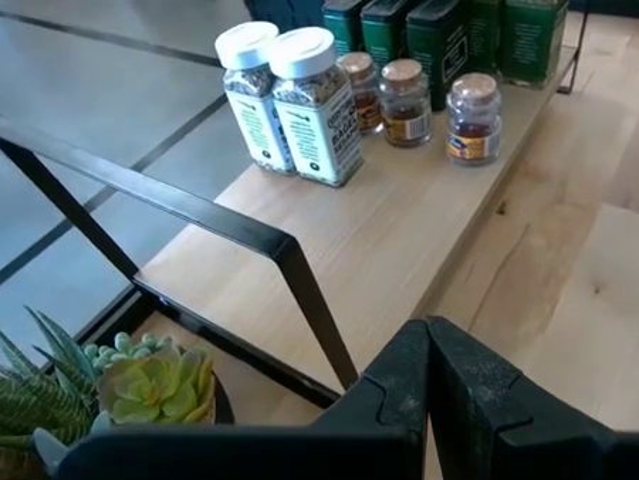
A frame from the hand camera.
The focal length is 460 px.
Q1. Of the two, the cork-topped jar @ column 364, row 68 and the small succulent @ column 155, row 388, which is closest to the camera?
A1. the small succulent

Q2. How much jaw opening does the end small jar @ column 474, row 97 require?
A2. Just about 3.8 centimeters.

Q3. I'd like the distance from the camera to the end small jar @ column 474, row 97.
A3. The depth is 31.8 centimeters.

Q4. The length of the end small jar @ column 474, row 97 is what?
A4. 6.6 centimeters.

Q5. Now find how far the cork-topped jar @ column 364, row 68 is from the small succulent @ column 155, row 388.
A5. It comes to 27.1 centimeters.

